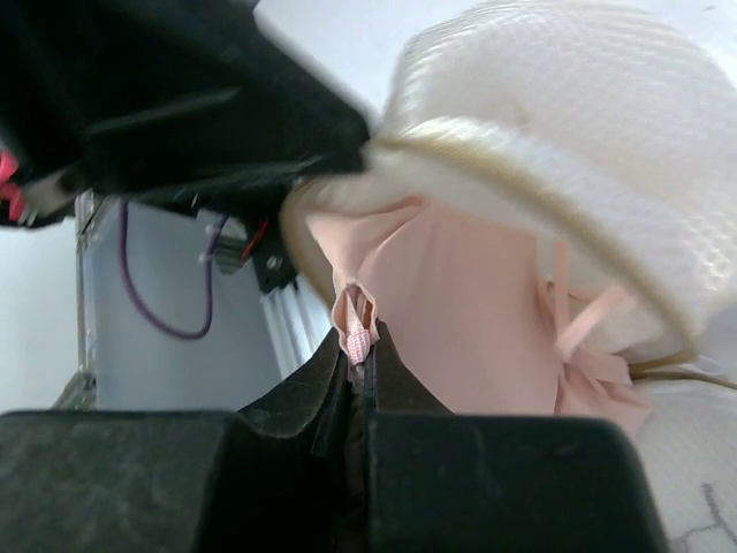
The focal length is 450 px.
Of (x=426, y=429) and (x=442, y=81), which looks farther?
(x=442, y=81)

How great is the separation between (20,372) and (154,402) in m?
1.957

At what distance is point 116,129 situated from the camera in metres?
0.131

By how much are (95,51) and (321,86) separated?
6.4 centimetres

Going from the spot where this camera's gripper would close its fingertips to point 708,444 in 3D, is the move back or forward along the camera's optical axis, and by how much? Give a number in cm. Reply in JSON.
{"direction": "forward", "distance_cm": 4.4}

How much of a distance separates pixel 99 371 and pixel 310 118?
2.412 feet

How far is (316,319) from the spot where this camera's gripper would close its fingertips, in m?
0.230

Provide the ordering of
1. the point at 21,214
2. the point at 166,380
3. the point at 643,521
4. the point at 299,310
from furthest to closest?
the point at 21,214 → the point at 166,380 → the point at 299,310 → the point at 643,521

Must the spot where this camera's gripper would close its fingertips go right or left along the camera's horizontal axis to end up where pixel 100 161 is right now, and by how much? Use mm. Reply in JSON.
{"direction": "left", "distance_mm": 76}

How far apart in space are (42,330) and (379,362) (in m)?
2.470

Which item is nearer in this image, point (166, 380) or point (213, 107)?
point (213, 107)

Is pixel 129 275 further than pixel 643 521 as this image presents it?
Yes

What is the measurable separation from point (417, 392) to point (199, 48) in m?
0.095

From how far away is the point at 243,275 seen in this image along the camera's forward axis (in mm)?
458

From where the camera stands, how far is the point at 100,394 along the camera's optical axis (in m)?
0.676

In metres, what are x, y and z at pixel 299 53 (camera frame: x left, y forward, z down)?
(0.080, 0.462, -0.226)

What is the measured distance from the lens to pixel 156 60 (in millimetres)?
116

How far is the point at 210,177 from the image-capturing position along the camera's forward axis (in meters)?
0.133

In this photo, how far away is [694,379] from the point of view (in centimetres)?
19.9

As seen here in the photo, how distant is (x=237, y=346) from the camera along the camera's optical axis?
44.8 cm

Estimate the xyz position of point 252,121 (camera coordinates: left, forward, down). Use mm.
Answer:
(32, 117, -40)

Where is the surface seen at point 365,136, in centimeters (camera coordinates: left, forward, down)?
(0.3, 11.6, -3.5)

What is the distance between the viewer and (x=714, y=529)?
0.187m

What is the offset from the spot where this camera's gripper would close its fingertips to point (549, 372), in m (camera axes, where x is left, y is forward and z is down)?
(-0.082, 0.051, 0.025)

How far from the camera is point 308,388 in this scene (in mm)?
89

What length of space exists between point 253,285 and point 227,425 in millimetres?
423

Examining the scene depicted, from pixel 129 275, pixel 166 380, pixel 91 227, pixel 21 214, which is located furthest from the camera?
pixel 21 214
